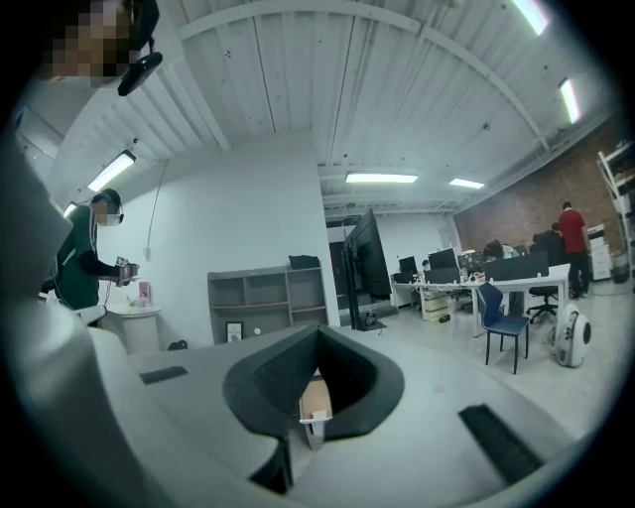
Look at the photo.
What distance separates the point at (364, 190) from the camera?
Approx. 295cm

What's the camera's distance to the point at (233, 196)?
Approx. 129cm

How far into the scene is the point at (194, 253), counting from the camera?
Approx. 116cm

Tell me the distance between the point at (364, 190) and the point at (202, 285).
Approx. 315cm

What's the spatial distance between the point at (317, 117) and the point at (233, 196)?
Approx. 132cm

what depth is the point at (434, 319) at
Approx. 235cm

